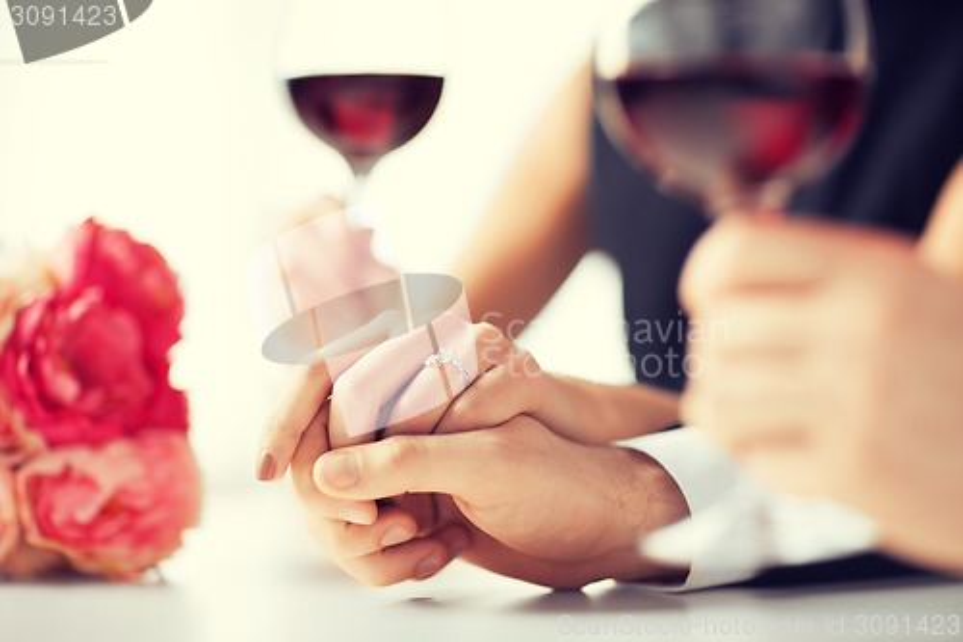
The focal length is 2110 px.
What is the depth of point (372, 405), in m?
0.840
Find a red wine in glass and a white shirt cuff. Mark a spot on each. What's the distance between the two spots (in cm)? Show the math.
Red wine in glass: at (738, 122), depth ≈ 68.6 cm
White shirt cuff: at (742, 517), depth ≈ 79.3 cm
Difference in the image plane ≈ 13.9 cm
Depth difference = 79.3 - 68.6 = 10.7 cm
Straight-line distance = √(difference in the image plane² + depth difference²) = √(13.9² + 10.7²) = 17.5 cm
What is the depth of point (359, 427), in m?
0.838
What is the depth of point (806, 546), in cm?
83.8
